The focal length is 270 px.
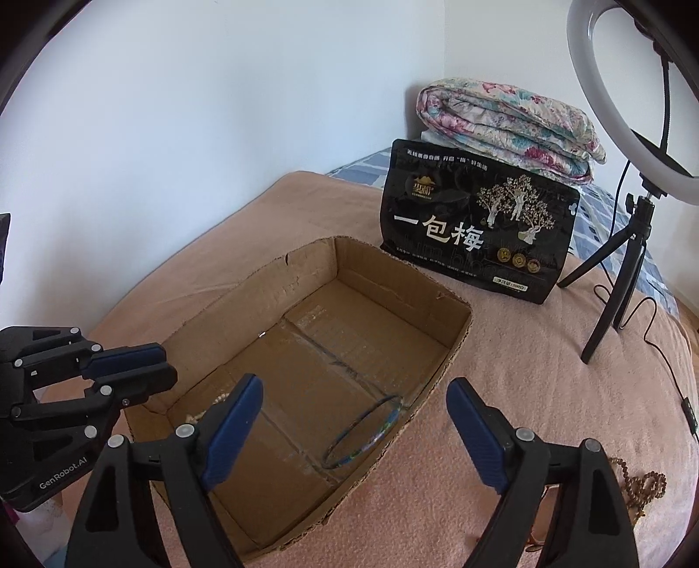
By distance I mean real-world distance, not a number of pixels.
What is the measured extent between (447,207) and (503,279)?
0.109 meters

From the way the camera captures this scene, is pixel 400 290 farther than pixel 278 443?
Yes

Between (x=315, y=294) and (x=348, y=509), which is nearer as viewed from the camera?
(x=348, y=509)

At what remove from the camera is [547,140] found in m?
0.616

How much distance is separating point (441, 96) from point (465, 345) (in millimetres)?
937

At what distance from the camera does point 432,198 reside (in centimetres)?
28.7

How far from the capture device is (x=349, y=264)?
0.287 metres

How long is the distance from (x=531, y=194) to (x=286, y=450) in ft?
1.128

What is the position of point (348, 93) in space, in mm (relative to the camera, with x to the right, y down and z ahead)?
(-8, -555, 553)

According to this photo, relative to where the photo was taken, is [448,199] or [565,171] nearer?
[448,199]

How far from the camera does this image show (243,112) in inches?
14.31

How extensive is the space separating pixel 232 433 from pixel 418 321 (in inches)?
8.12

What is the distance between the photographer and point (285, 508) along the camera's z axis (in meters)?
0.148

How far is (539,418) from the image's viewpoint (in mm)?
186

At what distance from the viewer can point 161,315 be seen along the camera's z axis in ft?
0.918

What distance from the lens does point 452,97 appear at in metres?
0.697

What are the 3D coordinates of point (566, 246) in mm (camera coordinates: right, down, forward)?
(245, -65, 229)

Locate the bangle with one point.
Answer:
[365, 431]
